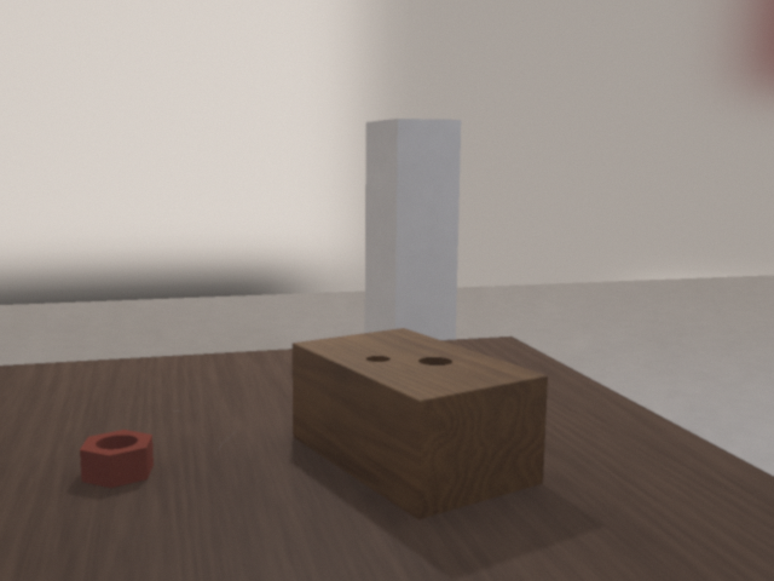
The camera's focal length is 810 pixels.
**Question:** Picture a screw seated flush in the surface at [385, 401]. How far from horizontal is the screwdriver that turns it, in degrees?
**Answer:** 0

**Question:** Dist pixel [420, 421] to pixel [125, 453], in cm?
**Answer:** 15

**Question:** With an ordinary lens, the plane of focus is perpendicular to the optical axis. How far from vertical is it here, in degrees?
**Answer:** 10

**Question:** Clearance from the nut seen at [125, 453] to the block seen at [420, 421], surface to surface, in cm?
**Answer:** 8

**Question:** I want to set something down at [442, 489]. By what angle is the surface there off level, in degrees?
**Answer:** 90

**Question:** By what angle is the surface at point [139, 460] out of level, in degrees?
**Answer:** 90

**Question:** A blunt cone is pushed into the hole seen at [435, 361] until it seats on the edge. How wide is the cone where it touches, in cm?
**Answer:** 2

